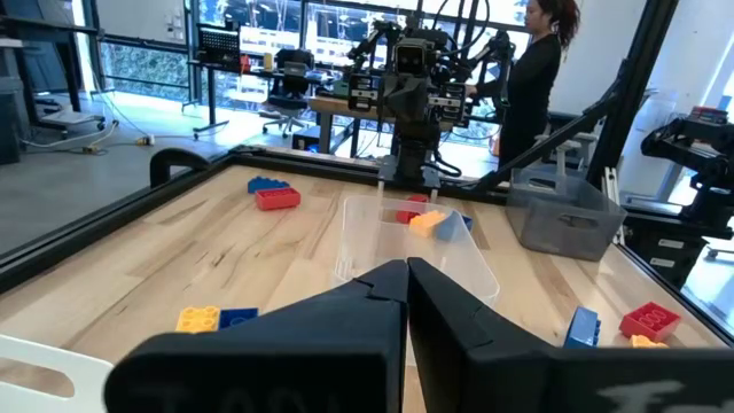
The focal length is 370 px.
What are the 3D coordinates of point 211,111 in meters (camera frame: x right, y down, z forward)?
(-1.847, -1.140, 4.288)

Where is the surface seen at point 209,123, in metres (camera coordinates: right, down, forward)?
(-1.874, -1.007, 4.289)

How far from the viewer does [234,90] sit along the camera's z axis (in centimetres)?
441.0

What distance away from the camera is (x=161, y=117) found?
4.260 m

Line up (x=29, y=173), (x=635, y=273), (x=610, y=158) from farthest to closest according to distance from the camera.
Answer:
(x=29, y=173), (x=610, y=158), (x=635, y=273)

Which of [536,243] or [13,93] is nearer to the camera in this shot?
[536,243]

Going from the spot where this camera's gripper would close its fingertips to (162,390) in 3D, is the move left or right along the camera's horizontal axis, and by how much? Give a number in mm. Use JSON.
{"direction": "left", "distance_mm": 30}

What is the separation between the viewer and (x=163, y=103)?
4.699m

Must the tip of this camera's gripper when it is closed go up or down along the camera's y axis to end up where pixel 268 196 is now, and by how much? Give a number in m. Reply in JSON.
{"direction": "up", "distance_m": 0.040}

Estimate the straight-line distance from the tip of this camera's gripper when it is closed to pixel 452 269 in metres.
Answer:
0.369

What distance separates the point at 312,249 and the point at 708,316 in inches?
19.72

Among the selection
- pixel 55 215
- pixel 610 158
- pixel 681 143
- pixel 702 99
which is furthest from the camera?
pixel 702 99

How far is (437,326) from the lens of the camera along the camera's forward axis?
72 millimetres

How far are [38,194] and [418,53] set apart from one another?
283.3 cm

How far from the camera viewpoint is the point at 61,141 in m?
3.192

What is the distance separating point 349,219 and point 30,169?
10.756 ft

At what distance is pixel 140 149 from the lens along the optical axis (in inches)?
134.13

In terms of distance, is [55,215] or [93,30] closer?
[55,215]

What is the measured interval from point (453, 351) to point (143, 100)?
568.7 cm

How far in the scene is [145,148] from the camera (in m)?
3.459

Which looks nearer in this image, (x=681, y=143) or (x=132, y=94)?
(x=681, y=143)

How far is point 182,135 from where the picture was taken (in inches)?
149.59

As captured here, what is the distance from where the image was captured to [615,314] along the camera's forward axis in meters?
0.438

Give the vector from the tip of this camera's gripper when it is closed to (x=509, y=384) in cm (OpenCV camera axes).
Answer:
(0.7, 0.2, -6.5)

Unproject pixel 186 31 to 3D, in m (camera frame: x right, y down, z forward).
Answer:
(-2.060, -1.993, 4.109)

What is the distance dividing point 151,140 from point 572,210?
12.989 feet

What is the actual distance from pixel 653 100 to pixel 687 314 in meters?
3.969
